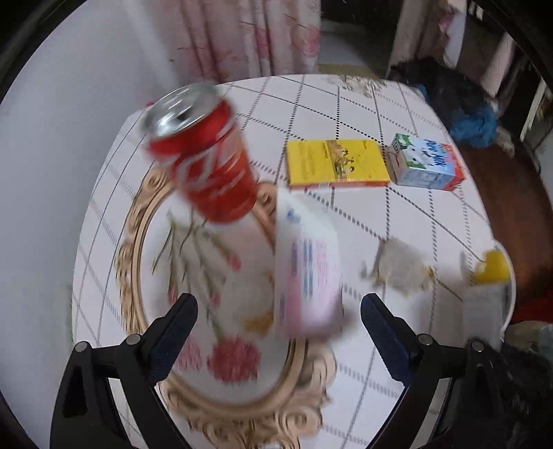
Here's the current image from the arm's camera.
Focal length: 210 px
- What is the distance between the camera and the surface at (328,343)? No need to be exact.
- Somewhere near 140 mm.
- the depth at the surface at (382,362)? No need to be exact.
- Close to 129 mm.
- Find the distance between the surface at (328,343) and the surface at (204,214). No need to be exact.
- ~137 mm
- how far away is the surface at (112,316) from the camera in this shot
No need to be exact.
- 157 mm from the camera.
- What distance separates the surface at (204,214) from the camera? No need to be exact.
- Around 156 mm.
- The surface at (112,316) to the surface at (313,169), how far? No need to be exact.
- They're about 248 mm apart.
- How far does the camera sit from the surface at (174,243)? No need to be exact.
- Maybe 178 mm.
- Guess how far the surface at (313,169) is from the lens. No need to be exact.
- 178 mm, roughly.
